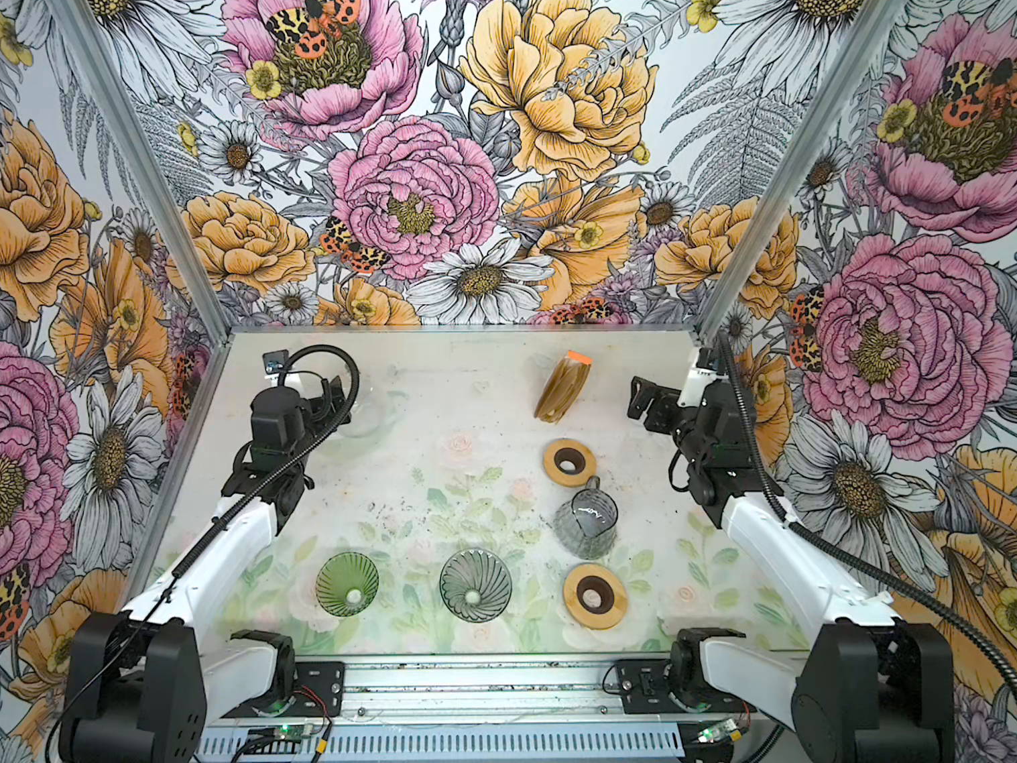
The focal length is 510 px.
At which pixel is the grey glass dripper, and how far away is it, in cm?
(476, 585), 83.0 cm
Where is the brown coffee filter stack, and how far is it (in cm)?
(564, 386), 104.4 cm
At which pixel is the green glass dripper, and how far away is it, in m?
(348, 582), 0.818 m
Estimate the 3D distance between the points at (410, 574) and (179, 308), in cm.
75.0
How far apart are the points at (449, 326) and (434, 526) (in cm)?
55.1
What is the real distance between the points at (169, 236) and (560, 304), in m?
0.882
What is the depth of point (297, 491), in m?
0.646
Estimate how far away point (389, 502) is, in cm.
94.9
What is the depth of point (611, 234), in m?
1.095
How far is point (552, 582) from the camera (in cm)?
85.8
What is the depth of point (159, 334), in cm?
103.2
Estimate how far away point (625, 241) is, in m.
1.110
